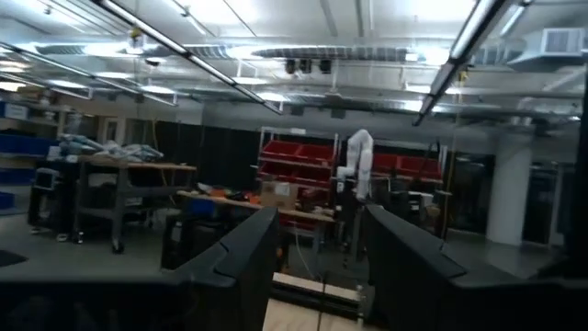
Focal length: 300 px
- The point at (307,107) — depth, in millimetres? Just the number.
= 5176
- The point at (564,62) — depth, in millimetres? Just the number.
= 3062
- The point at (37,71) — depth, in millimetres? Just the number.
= 5036
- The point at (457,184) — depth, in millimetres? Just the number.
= 5005
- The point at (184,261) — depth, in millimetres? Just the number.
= 2973
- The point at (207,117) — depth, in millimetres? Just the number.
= 5186
